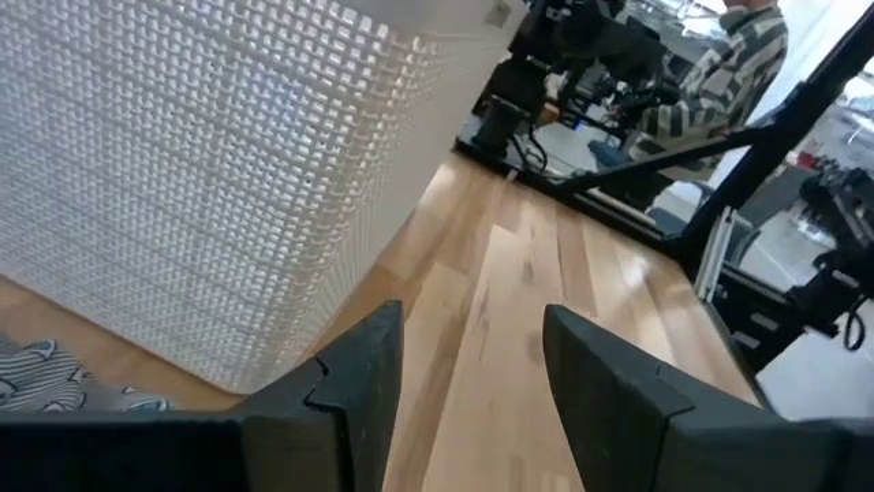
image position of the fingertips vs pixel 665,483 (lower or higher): higher
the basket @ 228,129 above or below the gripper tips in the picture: above
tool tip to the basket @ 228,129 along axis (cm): 5.5
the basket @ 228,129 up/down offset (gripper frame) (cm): up by 4.3
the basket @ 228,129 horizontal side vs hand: left
